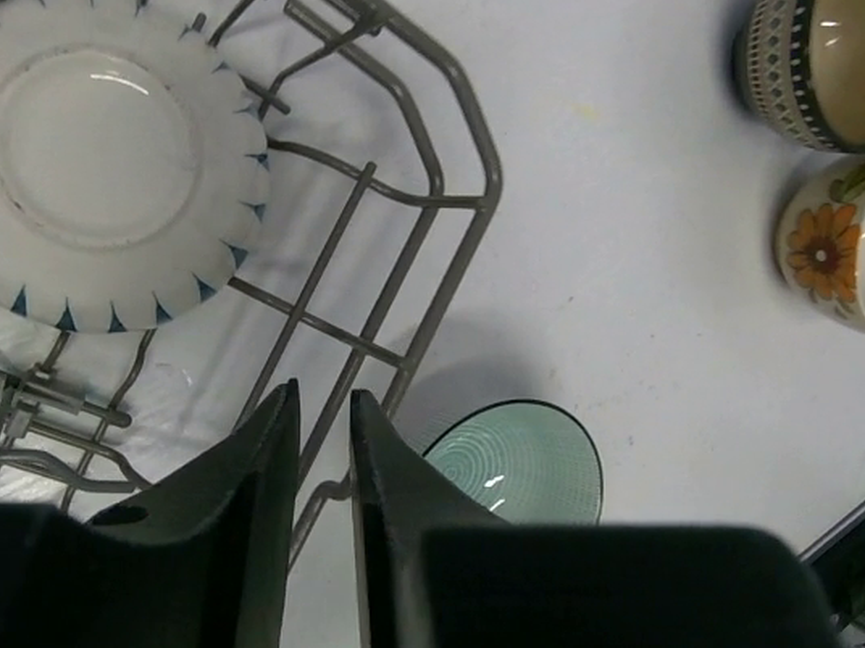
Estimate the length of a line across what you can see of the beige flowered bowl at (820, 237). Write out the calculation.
Real size ≈ 8.1 cm
Opposite edges: (822, 173), (822, 311)
Size in pixels = 311 − 173 = 138 px
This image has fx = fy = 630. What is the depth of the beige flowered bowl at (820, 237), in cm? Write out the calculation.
Distance = focal length × real size / size in pixels = 630 × 8.1 / 138 = 37.0 cm
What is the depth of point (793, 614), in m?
0.030
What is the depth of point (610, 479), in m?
0.375
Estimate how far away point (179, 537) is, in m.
0.062
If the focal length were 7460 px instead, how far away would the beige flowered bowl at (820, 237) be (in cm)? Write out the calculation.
Distance = focal length × real size / size in pixels = 7460 × 8.1 / 138 = 437.9 cm
